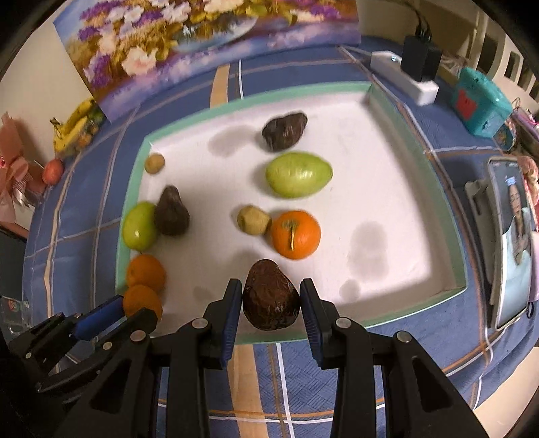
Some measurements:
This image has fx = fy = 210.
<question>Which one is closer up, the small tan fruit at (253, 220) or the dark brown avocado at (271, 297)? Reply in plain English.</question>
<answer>In this photo, of the small tan fruit at (253, 220) and the dark brown avocado at (271, 297), the one closer to the camera is the dark brown avocado.</answer>
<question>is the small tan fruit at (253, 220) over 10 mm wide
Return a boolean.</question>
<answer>true</answer>
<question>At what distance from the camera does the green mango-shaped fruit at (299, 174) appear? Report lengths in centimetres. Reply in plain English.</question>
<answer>The green mango-shaped fruit at (299, 174) has a depth from the camera of 14.4 cm.</answer>
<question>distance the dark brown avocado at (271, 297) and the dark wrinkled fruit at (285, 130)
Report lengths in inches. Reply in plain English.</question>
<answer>The distance separating the dark brown avocado at (271, 297) and the dark wrinkled fruit at (285, 130) is roughly 5.4 in.</answer>
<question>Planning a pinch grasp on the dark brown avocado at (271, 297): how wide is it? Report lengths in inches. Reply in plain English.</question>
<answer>For the dark brown avocado at (271, 297), the width is 1.3 in.</answer>
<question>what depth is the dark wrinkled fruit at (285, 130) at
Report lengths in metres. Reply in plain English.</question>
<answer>The dark wrinkled fruit at (285, 130) lies at roughly 0.164 m from the camera.</answer>
